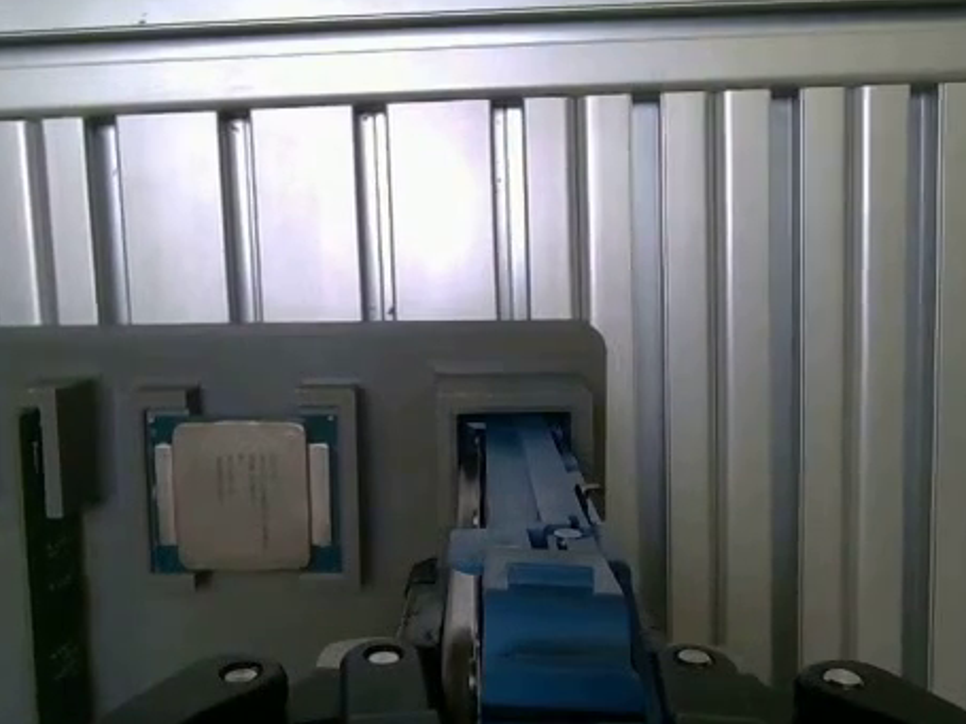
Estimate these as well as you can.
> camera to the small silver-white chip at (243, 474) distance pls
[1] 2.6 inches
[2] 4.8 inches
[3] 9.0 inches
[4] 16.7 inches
[3]
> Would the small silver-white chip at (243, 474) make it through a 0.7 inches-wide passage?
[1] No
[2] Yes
[1]
